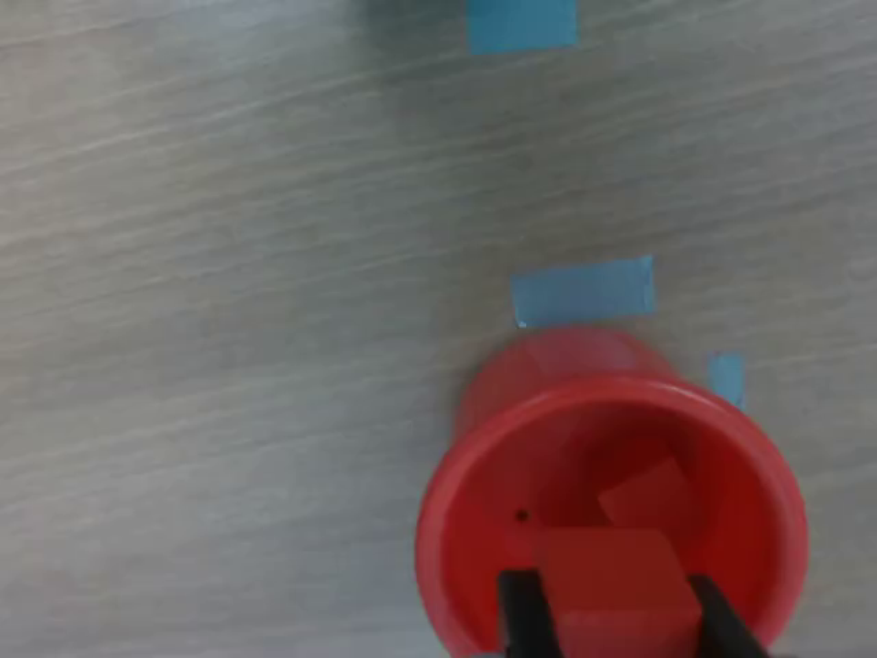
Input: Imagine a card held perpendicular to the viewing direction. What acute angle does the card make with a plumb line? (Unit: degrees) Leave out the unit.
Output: 74
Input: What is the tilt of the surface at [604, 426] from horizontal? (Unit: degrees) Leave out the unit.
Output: 11
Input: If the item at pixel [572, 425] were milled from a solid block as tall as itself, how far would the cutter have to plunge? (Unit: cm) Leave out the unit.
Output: 8
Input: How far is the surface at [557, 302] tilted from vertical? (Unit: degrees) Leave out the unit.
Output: 89
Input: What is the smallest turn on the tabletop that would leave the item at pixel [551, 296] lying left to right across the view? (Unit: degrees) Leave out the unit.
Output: 7
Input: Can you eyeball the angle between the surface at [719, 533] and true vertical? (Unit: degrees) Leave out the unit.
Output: 4
